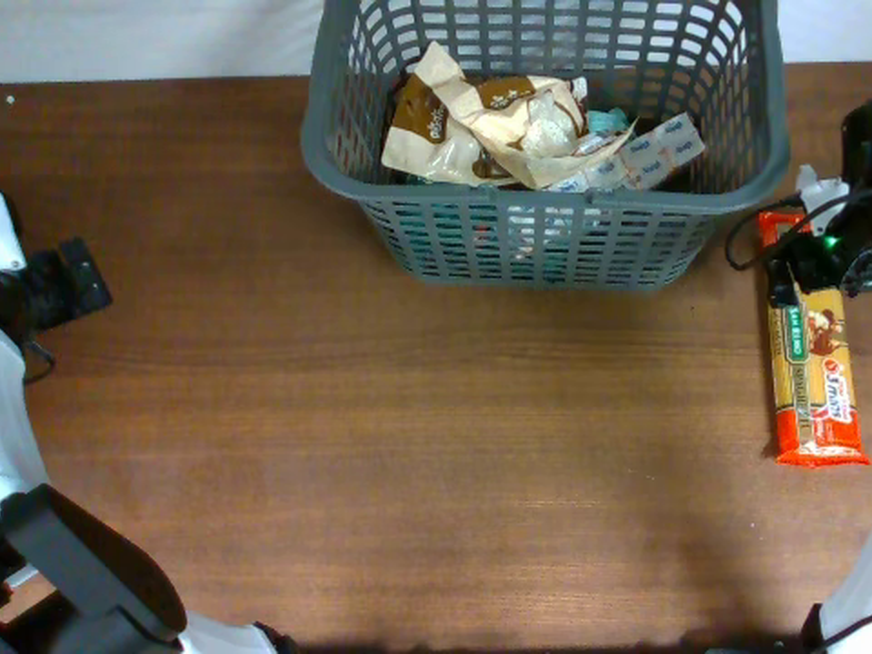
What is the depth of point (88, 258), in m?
0.755
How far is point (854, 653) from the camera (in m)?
0.656
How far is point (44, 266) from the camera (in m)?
0.723
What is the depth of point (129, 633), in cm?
45.4
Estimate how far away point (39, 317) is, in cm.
71.3
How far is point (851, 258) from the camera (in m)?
0.778
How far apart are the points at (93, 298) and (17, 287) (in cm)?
8.3
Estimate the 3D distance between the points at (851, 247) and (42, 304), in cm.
72.4
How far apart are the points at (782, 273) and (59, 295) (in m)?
0.682
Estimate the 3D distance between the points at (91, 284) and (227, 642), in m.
0.349
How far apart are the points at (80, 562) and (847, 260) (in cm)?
67.2
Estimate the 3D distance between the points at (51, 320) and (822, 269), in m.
0.719
